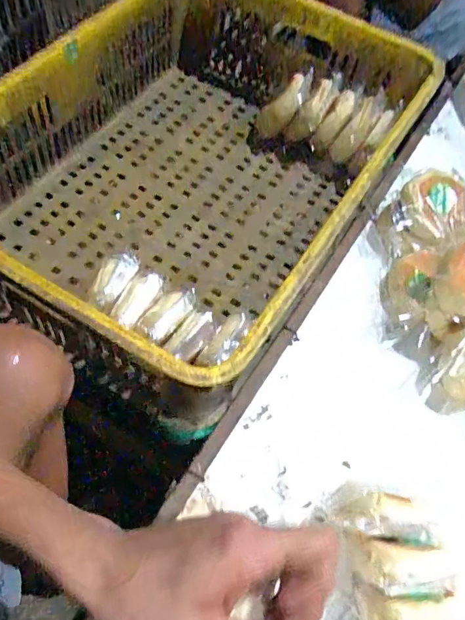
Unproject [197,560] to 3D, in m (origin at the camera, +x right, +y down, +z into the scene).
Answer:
(-0.016, 0.117, 0.193)

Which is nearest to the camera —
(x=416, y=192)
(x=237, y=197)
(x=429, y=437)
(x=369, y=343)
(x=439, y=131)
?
(x=429, y=437)

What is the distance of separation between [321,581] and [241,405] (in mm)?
298

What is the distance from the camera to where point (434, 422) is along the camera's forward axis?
1.734 ft

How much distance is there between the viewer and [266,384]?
1.691 ft

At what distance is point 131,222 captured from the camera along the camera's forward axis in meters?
0.647

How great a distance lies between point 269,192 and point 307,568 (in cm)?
57.8

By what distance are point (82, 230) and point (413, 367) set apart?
45.7cm

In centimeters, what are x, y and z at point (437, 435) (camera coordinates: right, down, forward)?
(22.9, 14.6, 52.1)

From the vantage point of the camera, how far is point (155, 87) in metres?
0.772

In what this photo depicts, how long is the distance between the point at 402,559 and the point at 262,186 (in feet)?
1.706

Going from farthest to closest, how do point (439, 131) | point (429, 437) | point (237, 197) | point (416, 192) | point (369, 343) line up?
point (439, 131) → point (237, 197) → point (416, 192) → point (369, 343) → point (429, 437)

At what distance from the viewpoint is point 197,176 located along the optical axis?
0.723m

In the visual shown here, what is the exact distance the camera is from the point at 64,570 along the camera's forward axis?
0.195 meters

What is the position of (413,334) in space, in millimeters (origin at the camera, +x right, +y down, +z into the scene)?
(207, 35, 559)

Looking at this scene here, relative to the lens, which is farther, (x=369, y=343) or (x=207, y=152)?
(x=207, y=152)

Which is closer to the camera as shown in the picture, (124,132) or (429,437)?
(429,437)

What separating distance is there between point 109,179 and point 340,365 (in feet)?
1.382

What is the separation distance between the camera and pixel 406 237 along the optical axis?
0.627 m

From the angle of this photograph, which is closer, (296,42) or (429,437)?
(429,437)

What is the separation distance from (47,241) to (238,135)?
0.324 metres

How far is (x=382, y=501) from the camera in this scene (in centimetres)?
38.7

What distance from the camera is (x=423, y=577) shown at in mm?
349
